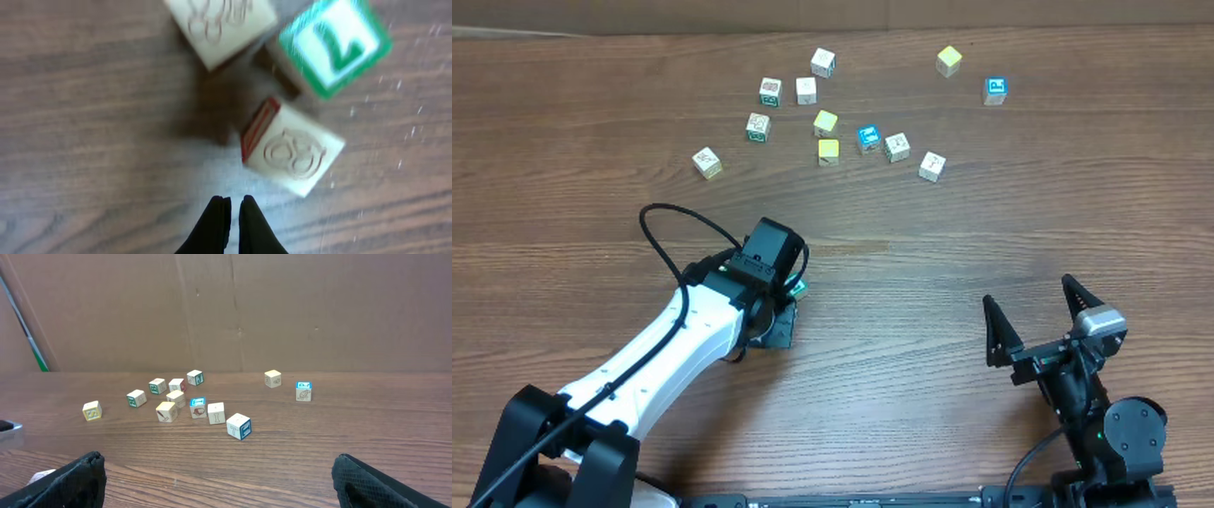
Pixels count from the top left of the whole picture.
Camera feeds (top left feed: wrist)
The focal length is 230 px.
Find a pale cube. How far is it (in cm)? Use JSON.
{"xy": [219, 25], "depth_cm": 7.7}
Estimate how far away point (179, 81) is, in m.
0.113
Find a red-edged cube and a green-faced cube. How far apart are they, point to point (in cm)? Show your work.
Red-edged cube: pixel (293, 147), depth ~ 9.0 cm
Green-faced cube: pixel (333, 43), depth ~ 7.8 cm
Gap across the image ~ 3.8 cm
Depth gap = 9.0 - 7.8 = 1.2 cm
Distance = sqrt(gap across the image**2 + depth gap**2) = sqrt(3.8**2 + 1.2**2) = 4.0 cm
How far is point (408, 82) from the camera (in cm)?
11.0
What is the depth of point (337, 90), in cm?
8.3
